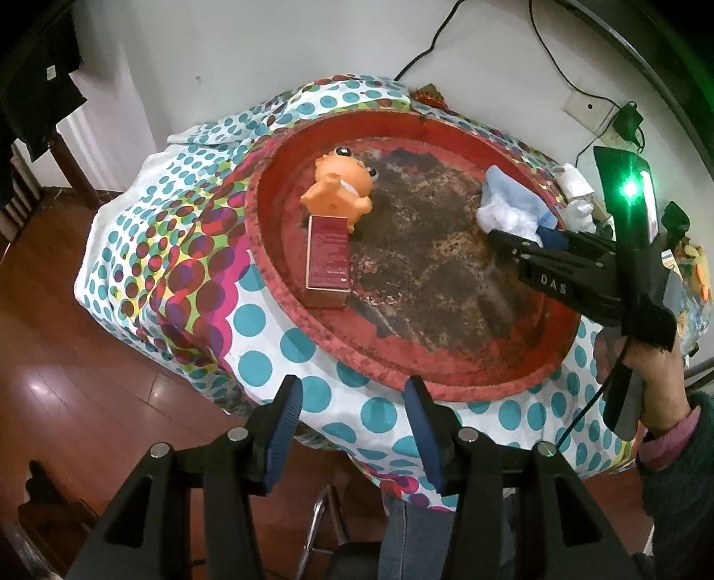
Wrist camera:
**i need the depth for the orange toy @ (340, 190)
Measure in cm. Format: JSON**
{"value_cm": 18.1}

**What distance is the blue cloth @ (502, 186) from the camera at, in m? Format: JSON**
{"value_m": 0.235}

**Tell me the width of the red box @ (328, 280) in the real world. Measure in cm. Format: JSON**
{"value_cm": 2.8}

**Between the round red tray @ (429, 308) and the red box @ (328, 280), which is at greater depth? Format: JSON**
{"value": "round red tray"}

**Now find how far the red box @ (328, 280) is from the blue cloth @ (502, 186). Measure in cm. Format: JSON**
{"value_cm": 21.4}

